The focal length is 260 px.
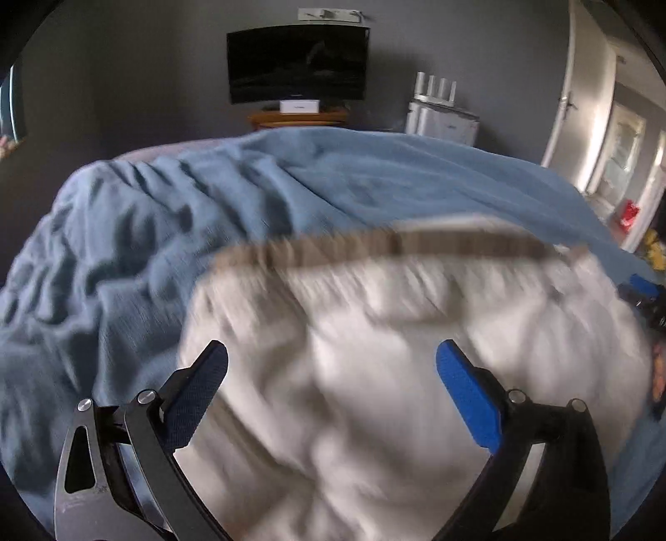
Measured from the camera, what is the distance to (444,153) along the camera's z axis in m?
0.410

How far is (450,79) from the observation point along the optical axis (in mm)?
1051

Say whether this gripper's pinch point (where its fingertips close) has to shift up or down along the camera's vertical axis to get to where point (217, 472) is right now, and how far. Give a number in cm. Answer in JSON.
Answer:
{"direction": "down", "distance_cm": 8.7}

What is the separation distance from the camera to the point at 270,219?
29.7cm

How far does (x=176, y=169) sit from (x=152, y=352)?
1.107 feet

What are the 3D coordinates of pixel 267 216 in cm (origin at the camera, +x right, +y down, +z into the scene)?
(-7.8, -6.7, 29.9)

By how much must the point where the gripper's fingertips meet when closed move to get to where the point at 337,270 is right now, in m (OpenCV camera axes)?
(0.004, -0.035, 0.043)

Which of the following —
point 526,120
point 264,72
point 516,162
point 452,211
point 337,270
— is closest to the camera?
point 337,270

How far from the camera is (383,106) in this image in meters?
1.195

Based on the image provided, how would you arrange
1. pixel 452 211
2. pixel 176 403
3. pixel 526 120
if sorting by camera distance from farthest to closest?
pixel 526 120 > pixel 452 211 > pixel 176 403

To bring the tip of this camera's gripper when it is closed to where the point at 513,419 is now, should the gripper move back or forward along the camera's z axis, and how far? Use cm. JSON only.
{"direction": "back", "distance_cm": 7.9}

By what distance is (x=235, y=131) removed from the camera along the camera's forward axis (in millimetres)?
1226

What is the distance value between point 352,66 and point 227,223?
1.172m

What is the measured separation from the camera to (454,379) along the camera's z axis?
90 millimetres

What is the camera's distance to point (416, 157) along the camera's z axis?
399 mm

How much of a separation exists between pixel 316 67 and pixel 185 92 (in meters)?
0.766

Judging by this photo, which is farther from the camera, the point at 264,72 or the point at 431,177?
the point at 264,72

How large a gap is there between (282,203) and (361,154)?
0.183 metres

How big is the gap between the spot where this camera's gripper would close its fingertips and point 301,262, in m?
0.063

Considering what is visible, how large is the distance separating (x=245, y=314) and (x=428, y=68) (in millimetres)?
1578

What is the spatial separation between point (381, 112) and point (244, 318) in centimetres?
145.6

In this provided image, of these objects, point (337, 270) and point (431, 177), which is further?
point (431, 177)

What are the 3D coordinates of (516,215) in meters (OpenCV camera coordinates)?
(0.307, -0.093, 0.334)

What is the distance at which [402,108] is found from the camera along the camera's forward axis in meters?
1.202

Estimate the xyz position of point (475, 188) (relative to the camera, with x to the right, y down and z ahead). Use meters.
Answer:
(0.245, -0.141, 0.367)

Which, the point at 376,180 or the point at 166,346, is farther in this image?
the point at 376,180

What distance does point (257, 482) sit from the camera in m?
0.106
